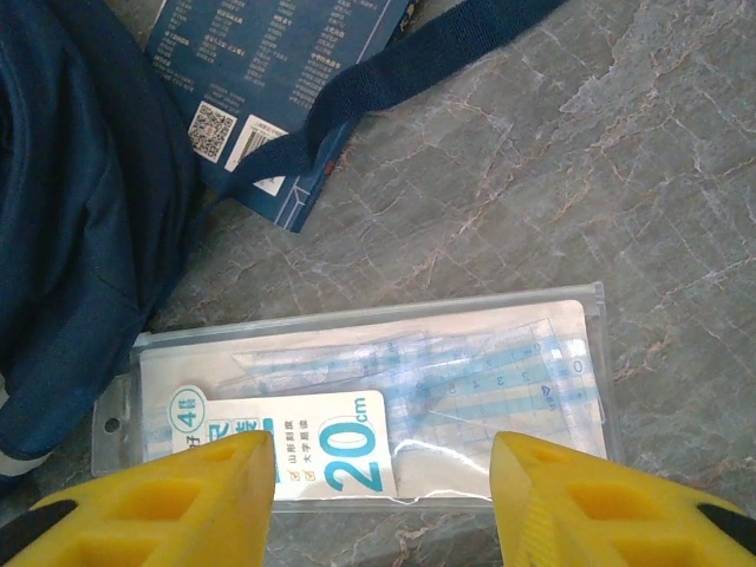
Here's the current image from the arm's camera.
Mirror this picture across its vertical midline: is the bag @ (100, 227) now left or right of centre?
right
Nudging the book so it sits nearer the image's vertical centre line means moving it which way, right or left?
right
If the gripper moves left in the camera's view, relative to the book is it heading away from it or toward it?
toward it
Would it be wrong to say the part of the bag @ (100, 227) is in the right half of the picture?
yes
